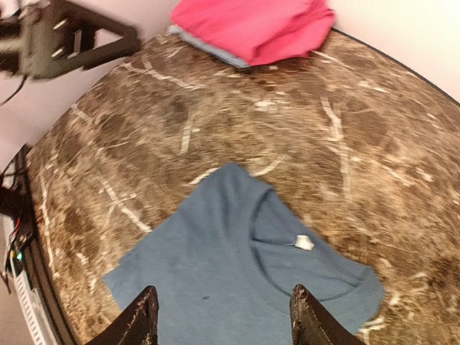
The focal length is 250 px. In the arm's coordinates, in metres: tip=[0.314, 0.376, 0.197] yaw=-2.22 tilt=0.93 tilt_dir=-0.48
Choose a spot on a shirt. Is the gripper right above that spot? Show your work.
Shirt: at (237, 280)
Spot straight below the gripper: (259, 291)
Error right in the image ~ -0.024 m
Error up in the image ~ 0.012 m
Image right, in the arm's axes = (cos(yaw), sin(yaw)) = (cos(-2.22), sin(-2.22)) = (-0.605, -0.797)
Image up, in the arm's axes = (-sin(yaw), cos(yaw)) = (0.797, -0.605)
Move = error right * image right + error up * image up = -0.024 * (-0.605, -0.797) + 0.012 * (0.797, -0.605) = (0.024, 0.012) m
New position = tip + move = (0.314, 0.376) + (0.024, 0.012) = (0.338, 0.388) m
Length of the move = sqrt(0.024**2 + 0.012**2) = 0.027 m
Lined up (within 0.02 m)? 0.027 >= 0.02, so no
